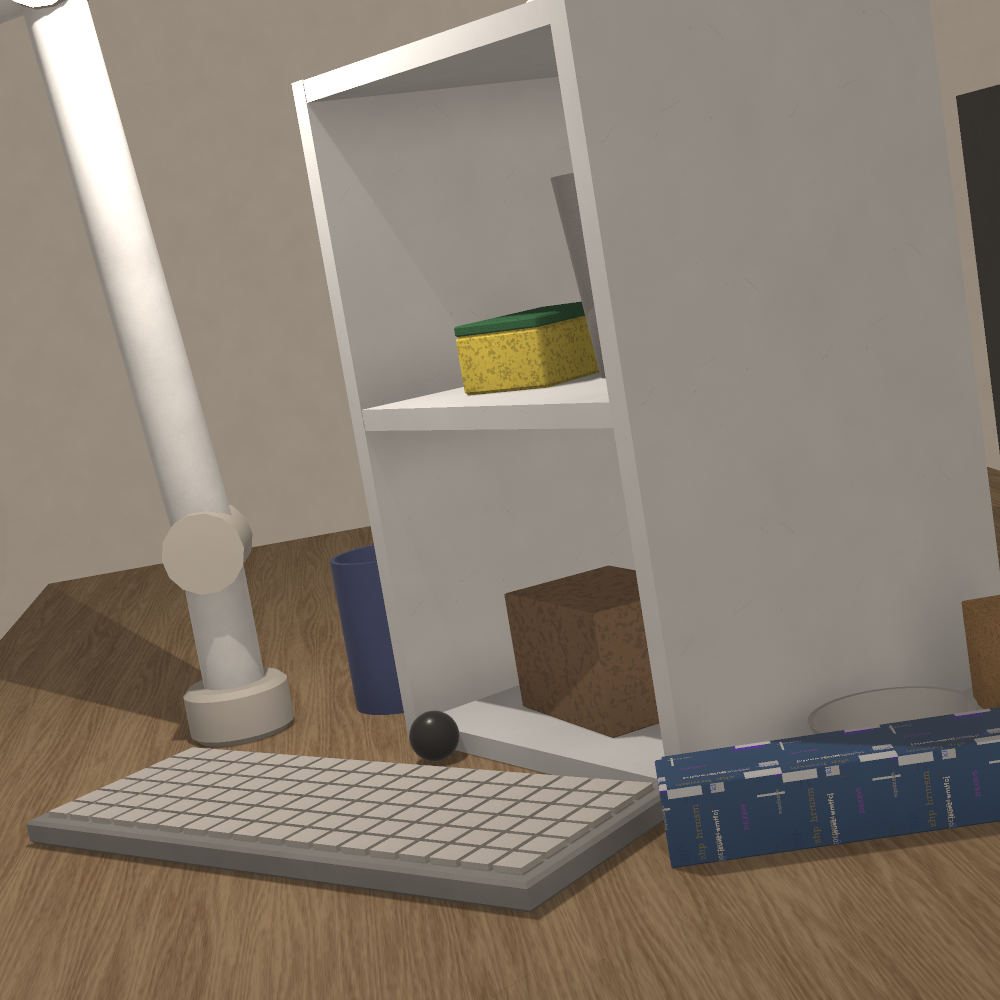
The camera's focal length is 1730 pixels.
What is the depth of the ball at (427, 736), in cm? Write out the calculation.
True span ~ 2.8 cm
Endpoints: (409, 736), (458, 736)
Apparent span = 458 - 409 = 49 px
Depth = focal length * true span / apparent span = 1730 * 2.8 / 49 = 98.9 cm
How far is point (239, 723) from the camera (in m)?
1.119
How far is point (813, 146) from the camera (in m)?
0.898
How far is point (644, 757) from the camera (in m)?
0.914
